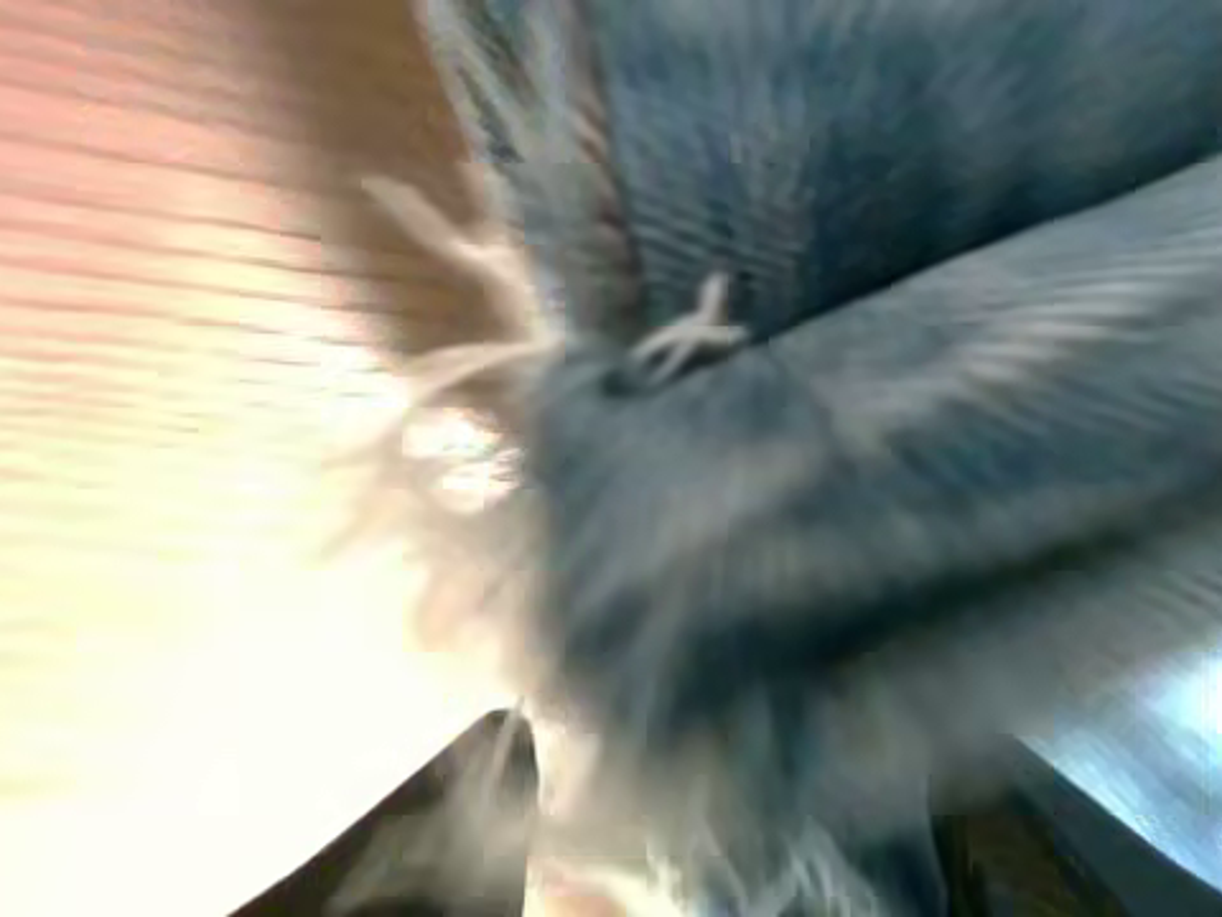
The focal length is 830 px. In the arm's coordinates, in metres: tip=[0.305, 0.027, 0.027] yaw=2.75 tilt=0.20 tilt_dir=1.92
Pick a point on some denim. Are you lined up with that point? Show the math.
Denim: pixel (1131, 380)
Spot straight below the gripper: (704, 593)
Offset right in the image ≈ 0.060 m
Offset up in the image ≈ 0.028 m
Image right, in the arm's axes = (cos(yaw), sin(yaw)) = (cos(2.75), sin(2.75)) = (-0.924, 0.382)
Image up, in the arm's axes = (-sin(yaw), cos(yaw)) = (-0.382, -0.924)
Move = offset right * image right + offset up * image up = 0.060 * (-0.924, 0.382) + 0.028 * (-0.382, -0.924) = (-0.066, -0.003) m
Target = tip + move = (0.305, 0.027) + (-0.066, -0.003) = (0.239, 0.024) m
Length of the move = sqrt((-0.066)^2 + (-0.003)^2) = 0.066 m
Lined up (within 0.02 m)? 0.066 >= 0.02, so no
